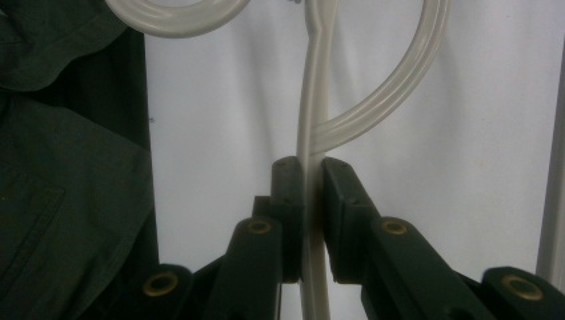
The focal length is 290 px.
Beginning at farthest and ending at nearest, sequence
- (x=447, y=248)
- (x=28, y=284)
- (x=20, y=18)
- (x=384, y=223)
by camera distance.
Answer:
(x=20, y=18), (x=28, y=284), (x=447, y=248), (x=384, y=223)

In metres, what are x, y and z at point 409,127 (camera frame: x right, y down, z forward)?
(0.077, -0.020, 0.175)

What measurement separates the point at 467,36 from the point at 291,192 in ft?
0.582

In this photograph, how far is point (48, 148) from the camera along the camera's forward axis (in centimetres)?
24.0

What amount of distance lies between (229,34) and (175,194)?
10.7cm

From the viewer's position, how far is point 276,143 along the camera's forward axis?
0.578 feet

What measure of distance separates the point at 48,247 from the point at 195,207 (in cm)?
15.1

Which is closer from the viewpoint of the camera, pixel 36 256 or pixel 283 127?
pixel 283 127

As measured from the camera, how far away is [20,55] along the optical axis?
258 millimetres

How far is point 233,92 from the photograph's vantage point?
181 millimetres

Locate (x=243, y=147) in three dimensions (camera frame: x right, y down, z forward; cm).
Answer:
(-2.4, -0.8, 17.6)

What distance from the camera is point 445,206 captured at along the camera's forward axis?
168mm

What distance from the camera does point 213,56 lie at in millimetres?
185

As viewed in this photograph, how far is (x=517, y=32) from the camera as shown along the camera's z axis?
0.181m

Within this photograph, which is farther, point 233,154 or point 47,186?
point 47,186

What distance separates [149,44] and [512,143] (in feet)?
0.765

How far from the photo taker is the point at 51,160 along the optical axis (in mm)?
239

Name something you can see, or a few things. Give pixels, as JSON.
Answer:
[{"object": "hanger", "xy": [319, 100]}]
